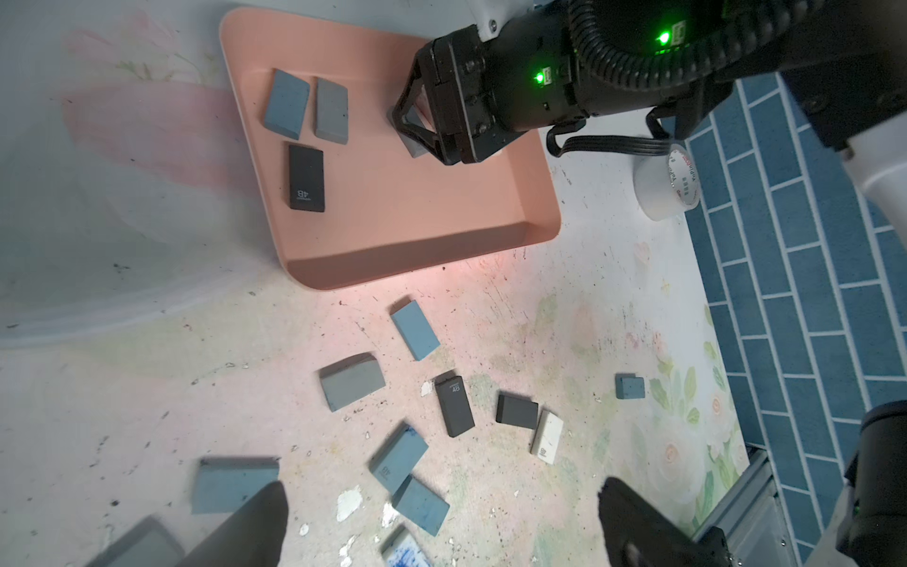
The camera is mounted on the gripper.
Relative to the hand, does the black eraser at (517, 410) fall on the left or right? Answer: Right.
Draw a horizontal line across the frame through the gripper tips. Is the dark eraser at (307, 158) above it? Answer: Yes.
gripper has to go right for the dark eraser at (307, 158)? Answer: No.
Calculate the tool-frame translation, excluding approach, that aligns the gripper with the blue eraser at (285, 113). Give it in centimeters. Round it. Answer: Left 12cm / up 10cm.
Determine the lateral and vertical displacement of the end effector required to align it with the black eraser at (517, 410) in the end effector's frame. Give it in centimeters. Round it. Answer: Right 7cm / down 14cm.
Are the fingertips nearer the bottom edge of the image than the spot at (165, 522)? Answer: No.
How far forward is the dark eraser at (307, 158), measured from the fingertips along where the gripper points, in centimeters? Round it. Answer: 21cm.
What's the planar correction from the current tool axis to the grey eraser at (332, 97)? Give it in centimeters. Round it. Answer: Left 9cm / up 11cm.
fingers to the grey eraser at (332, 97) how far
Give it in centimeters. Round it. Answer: 29cm.
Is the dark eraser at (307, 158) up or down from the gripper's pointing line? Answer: Up.
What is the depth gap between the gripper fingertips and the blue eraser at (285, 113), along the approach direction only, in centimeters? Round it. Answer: 22cm.
